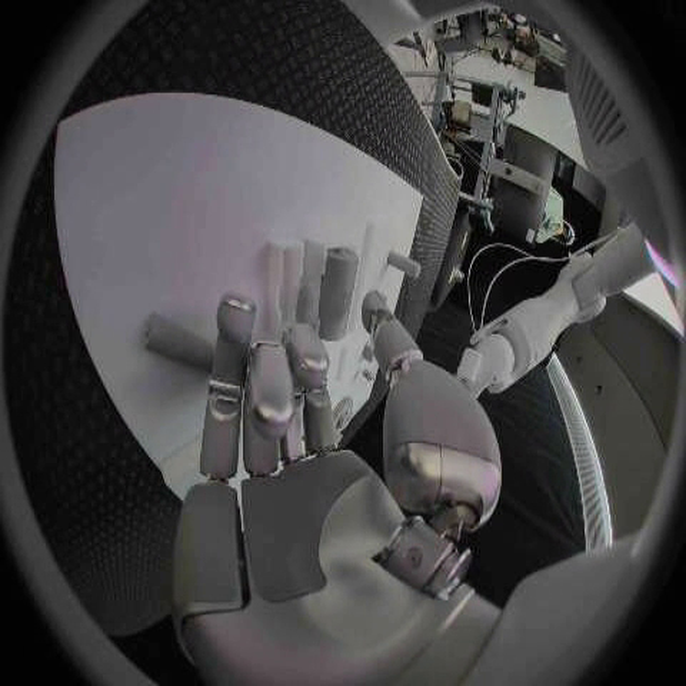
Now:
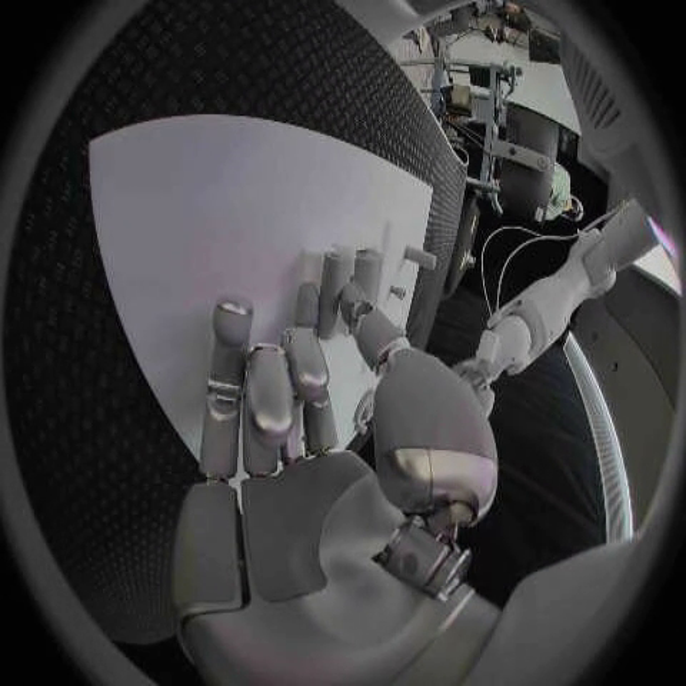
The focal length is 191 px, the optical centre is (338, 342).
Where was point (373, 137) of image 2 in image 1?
[366, 137]
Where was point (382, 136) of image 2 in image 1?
[375, 137]
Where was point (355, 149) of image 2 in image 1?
[341, 144]
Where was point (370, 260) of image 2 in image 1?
[346, 260]
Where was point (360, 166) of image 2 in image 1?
[346, 163]
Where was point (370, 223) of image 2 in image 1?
[354, 224]
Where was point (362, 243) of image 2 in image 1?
[343, 243]
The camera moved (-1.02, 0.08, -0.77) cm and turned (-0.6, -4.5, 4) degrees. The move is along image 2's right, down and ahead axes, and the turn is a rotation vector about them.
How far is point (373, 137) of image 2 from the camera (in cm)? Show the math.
In image 1: (366, 137)
Lens distortion: too large to triangulate
Estimated depth ≈ 13.5 cm
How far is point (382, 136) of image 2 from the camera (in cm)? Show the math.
In image 1: (375, 137)
Lens distortion: too large to triangulate
Estimated depth ≈ 14.1 cm
